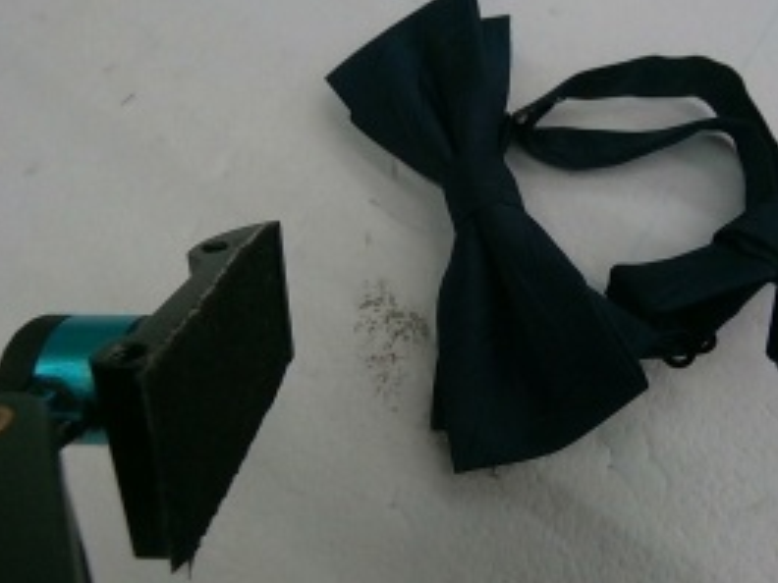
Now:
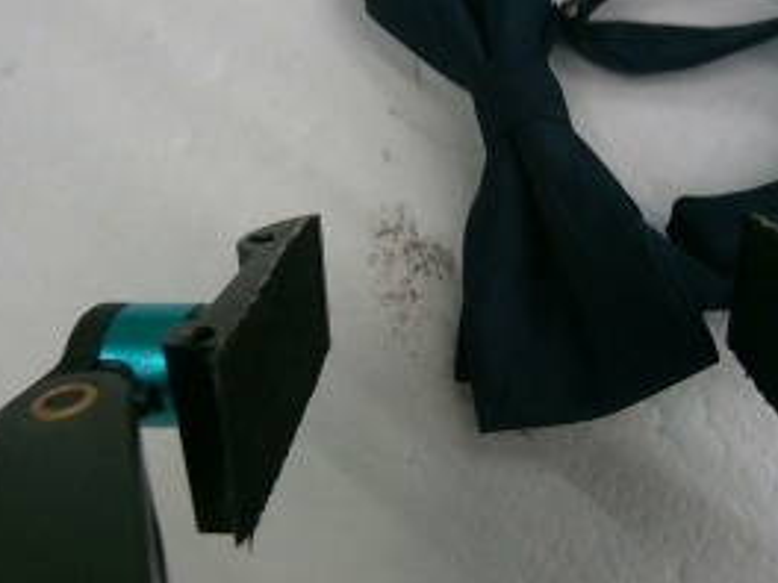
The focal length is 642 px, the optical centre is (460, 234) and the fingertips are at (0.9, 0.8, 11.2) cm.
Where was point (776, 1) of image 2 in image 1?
[685, 111]
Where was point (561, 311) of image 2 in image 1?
[521, 361]
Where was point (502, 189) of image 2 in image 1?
[469, 261]
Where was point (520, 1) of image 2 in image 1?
[480, 111]
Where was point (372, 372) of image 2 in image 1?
[358, 426]
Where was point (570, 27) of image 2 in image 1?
[521, 132]
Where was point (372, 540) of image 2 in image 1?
[358, 580]
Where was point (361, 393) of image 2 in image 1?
[348, 445]
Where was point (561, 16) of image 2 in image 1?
[513, 123]
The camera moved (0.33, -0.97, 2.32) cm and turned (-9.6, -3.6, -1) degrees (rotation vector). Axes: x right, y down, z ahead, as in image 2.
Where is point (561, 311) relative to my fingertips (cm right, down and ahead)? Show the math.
Same point in image 1: (521, 361)
Lens distortion: small
Corrected for the turn = (521, 361) rotated by (9.6, 3.6, 1) degrees = (559, 254)
Shift in y = 254 - 311 = -57 px
Pixels from centre = 254 - 234 = 20 px
Depth = (focal length * move down - pixels from centre * move ahead) / shift = (642 * (-0.97) - 20 * 2.32) / (-57) = (-622.74 - 46.4) / (-57) = -669.14 / (-57) = 11.7 cm
Right of the camera = (x - centre x) * depth / focal length = (561 - 460) * 11.7 / 642 = 1.8 cm
Down from the camera = (y - centre y) * depth / focal length = (311 - 234) * 11.7 / 642 = 1.4 cm
From the fingertips = (right, down, depth) - fingertips = (1.8, 1.4, 11.7) - (0.9, 0.8, 11.2) = (0.9, 0.6, 0.5) cm
Between the fingers? yes
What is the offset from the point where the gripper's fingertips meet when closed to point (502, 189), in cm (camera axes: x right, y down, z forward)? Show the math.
Same point in image 1: (469, 261)
Lens distortion: small
Corrected for the turn = (469, 261) rotated by (9.6, 3.6, 1) degrees = (510, 153)
Shift in y = 153 - 189 = -36 px
Pixels from centre = 153 - 234 = -81 px
Depth = (focal length * move down - pixels from centre * move ahead) / shift = (642 * (-0.97) - (-81) * 2.32) / (-36) = (-622.74 - (-187.92)) / (-36) = -434.82 / (-36) = 12.1 cm
Right of the camera = (x - centre x) * depth / focal length = (502 - 460) * 12.1 / 642 = 0.8 cm
Down from the camera = (y - centre y) * depth / focal length = (189 - 234) * 12.1 / 642 = -0.8 cm
From the fingertips = (right, down, depth) - fingertips = (0.8, -0.8, 12.1) - (0.9, 0.8, 11.2) = (-0.1, -1.6, 0.9) cm
Between the fingers? maybe
